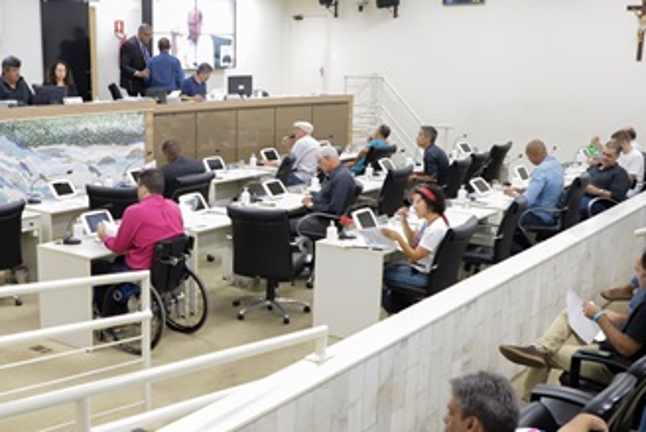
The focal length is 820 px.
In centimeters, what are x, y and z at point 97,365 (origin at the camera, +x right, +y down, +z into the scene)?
(-148, 98, 525)

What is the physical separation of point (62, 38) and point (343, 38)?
573cm

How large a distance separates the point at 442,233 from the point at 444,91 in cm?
926

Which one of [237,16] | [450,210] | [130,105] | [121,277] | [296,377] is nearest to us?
[296,377]

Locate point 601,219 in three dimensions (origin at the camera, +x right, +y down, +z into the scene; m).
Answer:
(2.13, 0.03, 6.72)

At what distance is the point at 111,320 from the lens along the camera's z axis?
150 inches

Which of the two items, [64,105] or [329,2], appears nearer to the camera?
[64,105]

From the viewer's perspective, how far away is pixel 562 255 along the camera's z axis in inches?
220

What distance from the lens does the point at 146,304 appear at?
167 inches

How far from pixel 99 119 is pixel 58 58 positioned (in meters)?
3.14

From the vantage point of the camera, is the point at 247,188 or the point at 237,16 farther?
the point at 237,16

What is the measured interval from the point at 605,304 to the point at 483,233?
160 centimetres

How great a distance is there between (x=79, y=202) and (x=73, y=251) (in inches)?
68.4

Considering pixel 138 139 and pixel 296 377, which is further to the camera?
pixel 138 139

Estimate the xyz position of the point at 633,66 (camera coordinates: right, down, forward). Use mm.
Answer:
(4546, -2212, 12994)

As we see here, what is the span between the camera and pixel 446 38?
566 inches

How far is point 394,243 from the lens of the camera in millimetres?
5780

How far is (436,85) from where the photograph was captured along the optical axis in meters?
14.6

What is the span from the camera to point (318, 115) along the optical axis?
12.4 metres

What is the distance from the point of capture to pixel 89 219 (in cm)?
596

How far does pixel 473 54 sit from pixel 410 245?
913cm

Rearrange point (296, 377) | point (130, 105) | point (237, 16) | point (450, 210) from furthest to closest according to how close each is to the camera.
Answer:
1. point (237, 16)
2. point (130, 105)
3. point (450, 210)
4. point (296, 377)

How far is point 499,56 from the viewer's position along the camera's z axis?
45.8 feet
